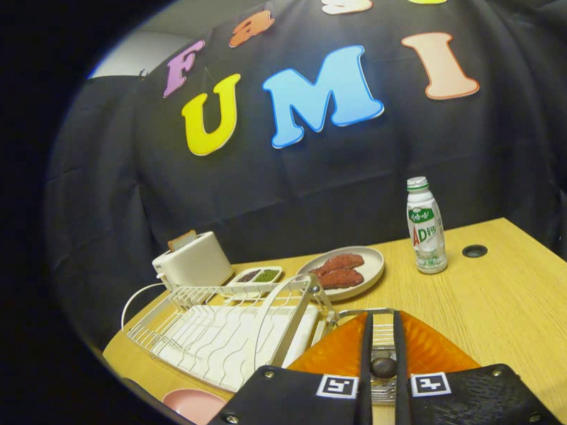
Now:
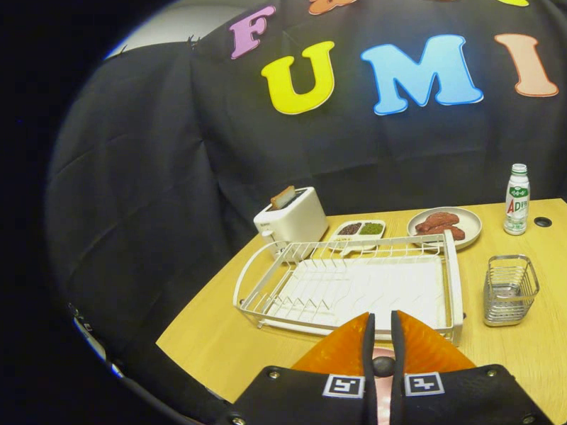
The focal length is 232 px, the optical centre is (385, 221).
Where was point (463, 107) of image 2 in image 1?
[362, 125]
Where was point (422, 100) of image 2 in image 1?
[317, 125]
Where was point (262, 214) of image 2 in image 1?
[159, 257]
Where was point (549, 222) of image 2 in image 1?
[484, 250]
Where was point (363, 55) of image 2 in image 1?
[265, 84]
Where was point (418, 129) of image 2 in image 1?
[318, 158]
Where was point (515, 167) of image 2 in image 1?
[410, 182]
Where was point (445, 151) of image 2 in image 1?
[347, 180]
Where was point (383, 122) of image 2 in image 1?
[281, 155]
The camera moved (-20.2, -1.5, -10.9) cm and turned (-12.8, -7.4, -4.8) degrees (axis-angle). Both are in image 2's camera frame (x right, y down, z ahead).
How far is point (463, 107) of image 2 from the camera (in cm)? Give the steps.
Same point in image 1: (362, 125)
Lens distortion: too large to triangulate
Depth by eye ≈ 60.8 cm
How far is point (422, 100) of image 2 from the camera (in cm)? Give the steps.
Same point in image 1: (317, 125)
Lens distortion: too large to triangulate
Depth by eye ≈ 62.3 cm
